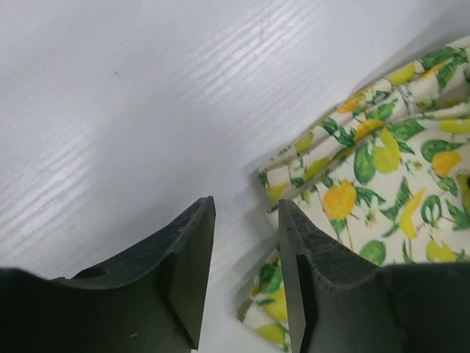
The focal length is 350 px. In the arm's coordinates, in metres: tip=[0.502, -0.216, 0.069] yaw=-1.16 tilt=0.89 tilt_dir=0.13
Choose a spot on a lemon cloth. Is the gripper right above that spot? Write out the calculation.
Lemon cloth: at (378, 172)
Where the gripper would land: (223, 193)
Error right in the picture ≈ 0.087 m
Error up in the picture ≈ 0.009 m
Picture right, in the arm's axes = (cos(yaw), sin(yaw)) = (cos(-1.16), sin(-1.16)) = (0.399, -0.917)
Picture up, in the arm's axes = (-sin(yaw), cos(yaw)) = (0.917, 0.399)
Move = error right × picture right + error up × picture up = 0.087 × (0.399, -0.917) + 0.009 × (0.917, 0.399) = (0.043, -0.076) m
Target = tip + move = (0.502, -0.216) + (0.043, -0.076) = (0.545, -0.292) m
Length of the move = √(0.043² + (-0.076)²) = 0.087 m
Lined up (within 0.02 m)? 0.087 ≥ 0.02, so no
